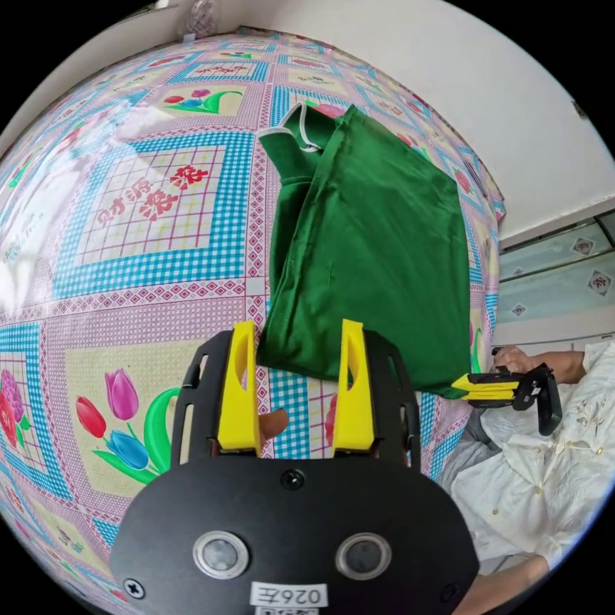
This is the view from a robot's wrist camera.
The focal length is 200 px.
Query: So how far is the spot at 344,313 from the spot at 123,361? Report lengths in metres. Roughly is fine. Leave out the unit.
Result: 0.28
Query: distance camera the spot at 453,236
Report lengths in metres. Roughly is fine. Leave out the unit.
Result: 0.38
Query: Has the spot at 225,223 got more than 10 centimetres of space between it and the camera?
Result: Yes.
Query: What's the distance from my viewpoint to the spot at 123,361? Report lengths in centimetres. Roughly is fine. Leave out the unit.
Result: 17
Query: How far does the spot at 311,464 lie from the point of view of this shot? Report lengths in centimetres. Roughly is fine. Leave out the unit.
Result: 5
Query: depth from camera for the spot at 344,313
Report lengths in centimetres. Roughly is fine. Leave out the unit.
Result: 25
